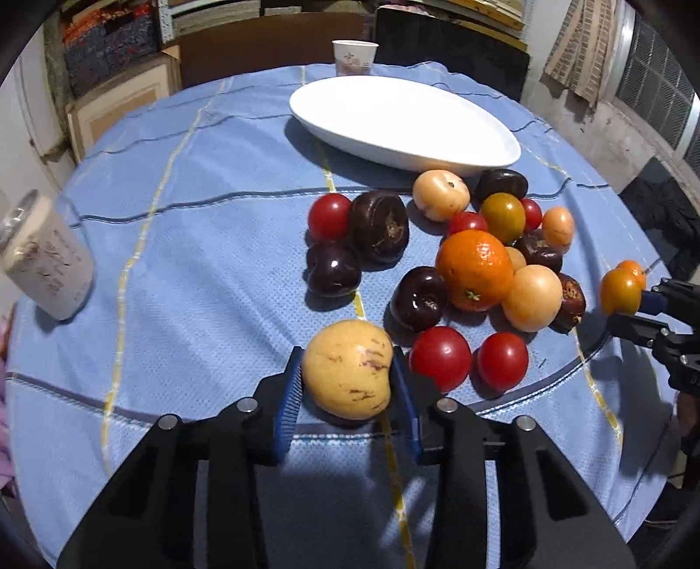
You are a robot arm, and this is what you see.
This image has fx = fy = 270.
I'd like to know the distance between the surface at [494, 231] and the surface at [260, 469]. A rough figure will do.
Answer: 0.21 m
depth from camera for the surface at [538, 99]
A rough figure will do.
Answer: 1.02 m
How far into the scene is the surface at [260, 469], counting from the camera? A rough figure will do.
Answer: 0.10 m
Work out how far the surface at [494, 231] is from the camera's viewpoint. A rough figure will do.
Answer: 0.17 m
Range to the surface at [216, 319]? A rough figure will do.
Answer: 0.14 m
Quick one: depth of the surface at [221, 197]? A rough figure will do.
Answer: 0.19 m
